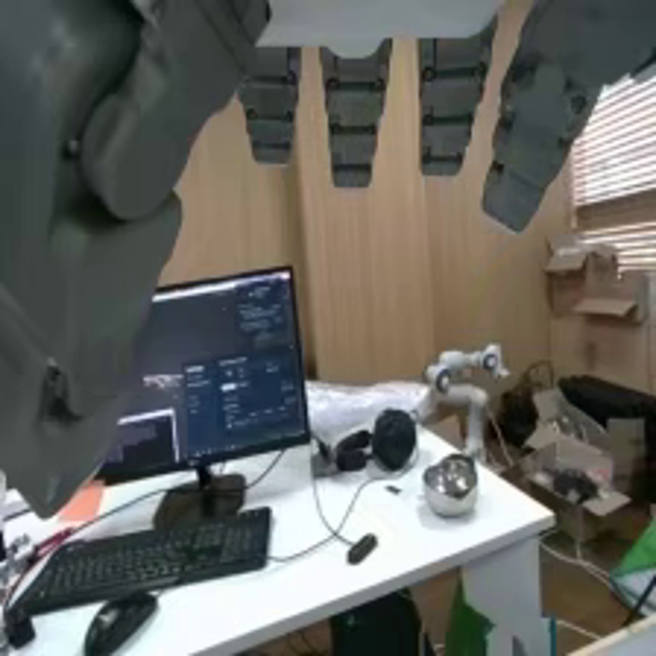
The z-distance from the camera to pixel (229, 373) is 95cm.
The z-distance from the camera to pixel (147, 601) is 64cm.
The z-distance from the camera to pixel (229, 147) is 260cm.
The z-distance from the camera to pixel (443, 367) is 261cm.
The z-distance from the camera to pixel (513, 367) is 323cm.
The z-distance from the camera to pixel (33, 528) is 96cm.
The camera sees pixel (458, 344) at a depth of 311cm.
